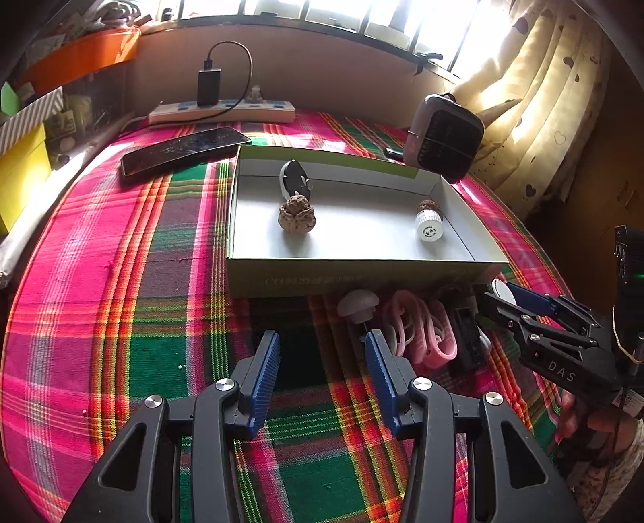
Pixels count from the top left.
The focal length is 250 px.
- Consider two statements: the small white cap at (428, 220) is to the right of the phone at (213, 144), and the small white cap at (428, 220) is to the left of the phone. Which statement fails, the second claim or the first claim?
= the second claim
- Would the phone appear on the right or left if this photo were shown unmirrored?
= left
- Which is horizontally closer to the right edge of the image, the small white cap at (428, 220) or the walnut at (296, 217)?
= the small white cap
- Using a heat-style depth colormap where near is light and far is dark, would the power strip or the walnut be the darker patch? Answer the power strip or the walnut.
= the power strip
